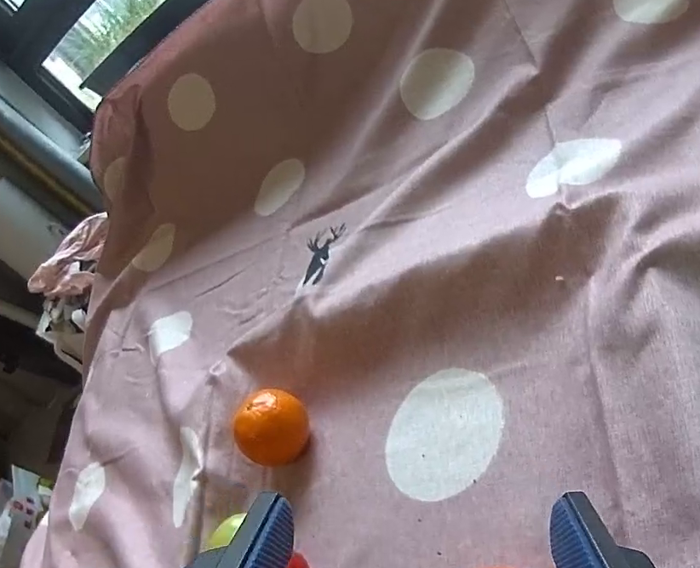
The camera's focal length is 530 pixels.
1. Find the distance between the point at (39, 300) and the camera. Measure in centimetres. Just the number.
127.7
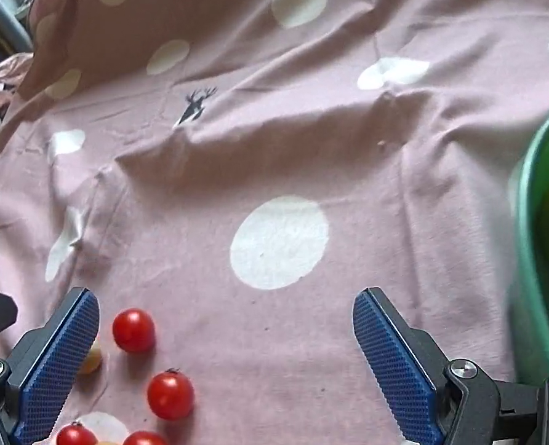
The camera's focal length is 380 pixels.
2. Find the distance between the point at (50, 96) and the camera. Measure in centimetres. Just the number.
51.2
